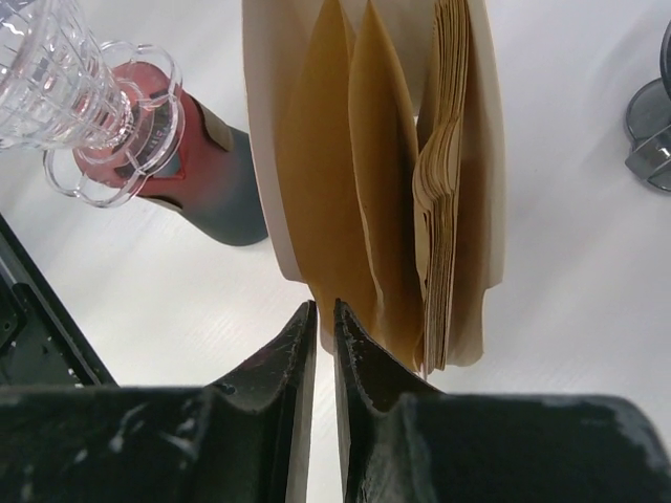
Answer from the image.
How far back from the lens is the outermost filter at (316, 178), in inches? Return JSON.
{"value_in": 5.2}
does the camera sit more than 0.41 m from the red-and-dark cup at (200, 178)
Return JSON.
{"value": false}
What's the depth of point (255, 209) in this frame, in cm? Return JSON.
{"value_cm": 30.0}
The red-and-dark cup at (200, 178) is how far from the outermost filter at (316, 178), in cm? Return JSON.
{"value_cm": 13.1}
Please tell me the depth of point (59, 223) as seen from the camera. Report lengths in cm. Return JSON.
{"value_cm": 41.9}
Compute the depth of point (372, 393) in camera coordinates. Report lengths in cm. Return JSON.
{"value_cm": 7.2}
